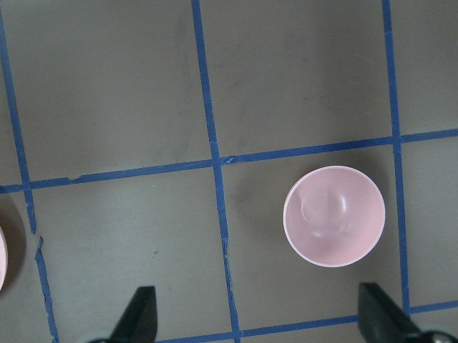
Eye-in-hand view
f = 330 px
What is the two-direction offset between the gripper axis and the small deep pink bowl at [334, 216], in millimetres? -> right: 122 mm, then down: 29 mm
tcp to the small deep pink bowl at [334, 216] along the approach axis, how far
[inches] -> 10.9 in
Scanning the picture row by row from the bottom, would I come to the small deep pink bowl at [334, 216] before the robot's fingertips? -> no
